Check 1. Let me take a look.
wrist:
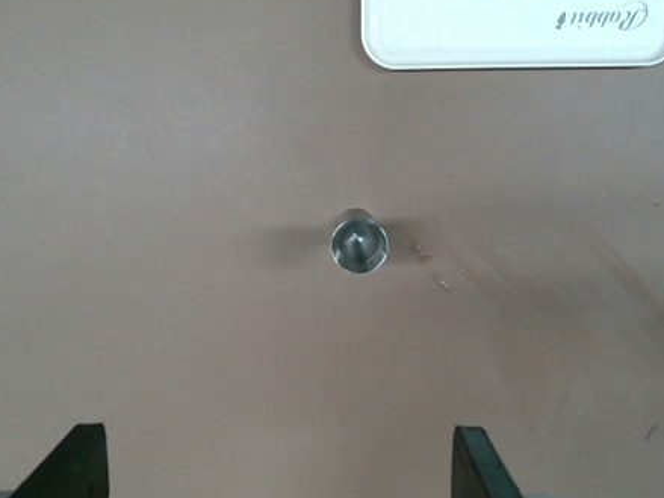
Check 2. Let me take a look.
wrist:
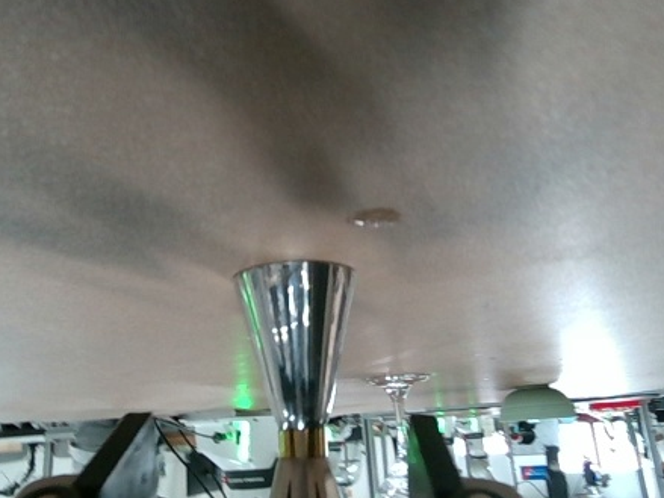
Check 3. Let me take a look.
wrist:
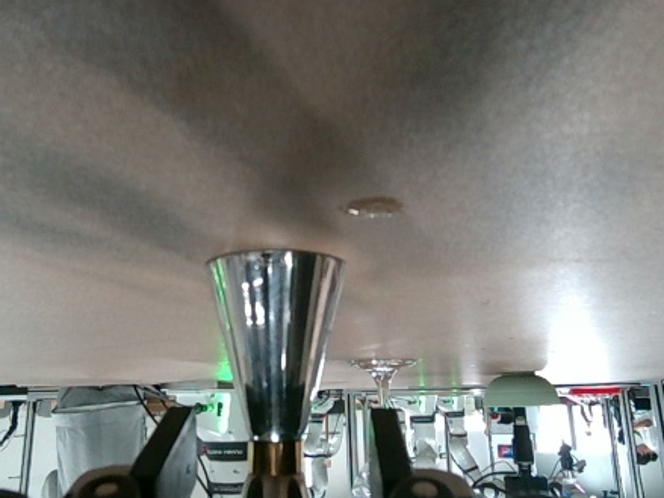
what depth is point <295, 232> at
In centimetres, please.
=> From the viewpoint of this photo, point <295, 232> is 13.5 cm away.
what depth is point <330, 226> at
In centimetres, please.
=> From where the picture was taken, point <330, 226> is about 13.2 cm away.
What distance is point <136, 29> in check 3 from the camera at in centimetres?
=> The image puts point <136, 29> in check 3 at a depth of 6.2 cm.
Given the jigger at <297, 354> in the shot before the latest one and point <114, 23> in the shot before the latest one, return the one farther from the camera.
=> In terms of distance to the camera, between the jigger at <297, 354> in the shot before the latest one and point <114, 23> in the shot before the latest one the larger belongs to the jigger at <297, 354> in the shot before the latest one.
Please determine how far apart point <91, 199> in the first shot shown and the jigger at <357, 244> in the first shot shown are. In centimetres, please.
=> The real-world distance between point <91, 199> in the first shot shown and the jigger at <357, 244> in the first shot shown is approximately 28.2 cm.
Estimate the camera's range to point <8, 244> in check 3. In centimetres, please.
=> The distance between the lens and point <8, 244> in check 3 is 13.7 cm.
